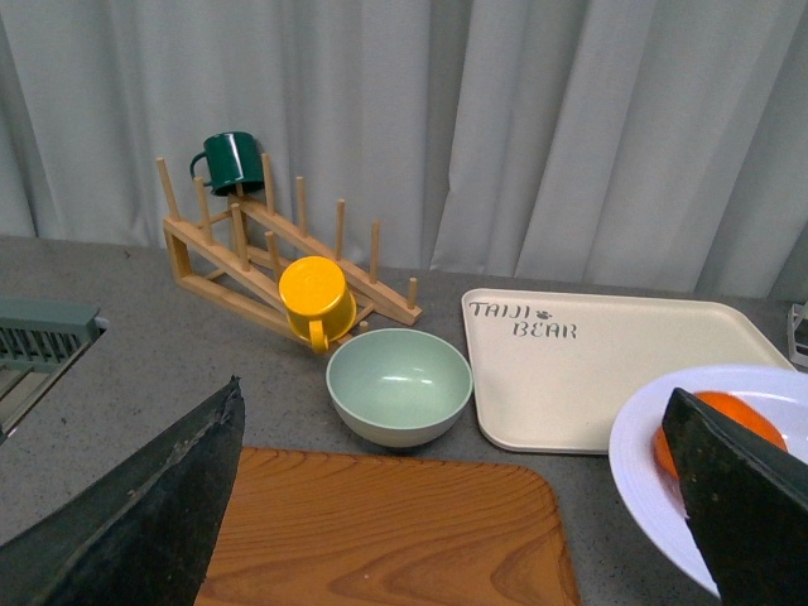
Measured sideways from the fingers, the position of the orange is 0.26 m right.
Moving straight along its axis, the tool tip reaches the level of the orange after 0.23 m.
